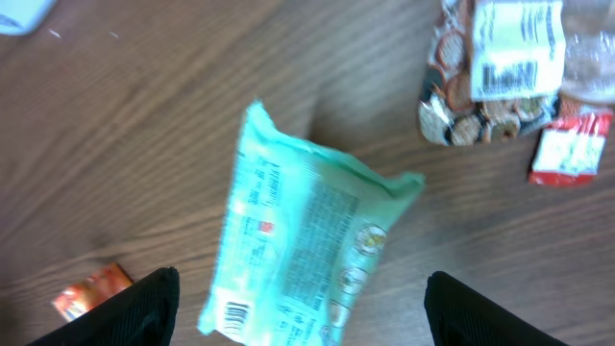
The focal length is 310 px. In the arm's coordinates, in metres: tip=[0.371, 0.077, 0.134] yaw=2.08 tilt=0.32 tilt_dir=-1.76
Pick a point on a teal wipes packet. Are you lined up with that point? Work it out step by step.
Teal wipes packet: pixel (314, 210)
Where the gripper would land: (327, 234)
Gap right in the image ≈ -0.006 m
Gap up in the image ≈ 0.010 m
Image right, in the arm's axes = (cos(yaw), sin(yaw)) = (cos(2.08), sin(2.08)) = (-0.487, 0.873)
Image up, in the arm's axes = (-sin(yaw), cos(yaw)) = (-0.873, -0.487)
Move = gap right · image right + gap up · image up = -0.006 · (-0.487, 0.873) + 0.010 · (-0.873, -0.487) = (-0.006, -0.010) m
Target = tip + move = (0.371, 0.077) + (-0.006, -0.010) = (0.365, 0.067) m
Length of the move = √((-0.006)² + (-0.010)²) = 0.012 m
Lined up (within 0.02 m)? 0.012 < 0.02, so yes
